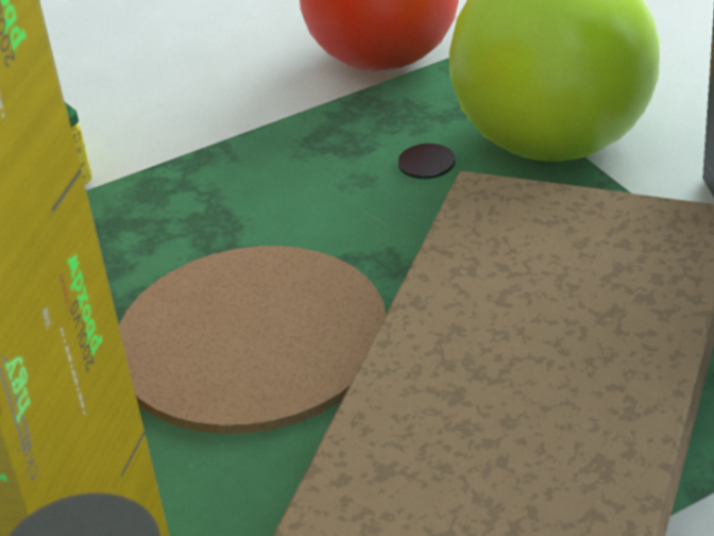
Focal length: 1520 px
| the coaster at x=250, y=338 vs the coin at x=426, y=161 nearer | The coaster. |
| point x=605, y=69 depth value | 54 cm. |
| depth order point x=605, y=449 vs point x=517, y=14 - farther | Point x=517, y=14. |
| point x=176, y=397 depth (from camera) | 49 cm. |
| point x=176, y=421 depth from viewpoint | 49 cm. |
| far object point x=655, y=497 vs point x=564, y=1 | Point x=564, y=1. |
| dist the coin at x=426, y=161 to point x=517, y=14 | 8 cm. |
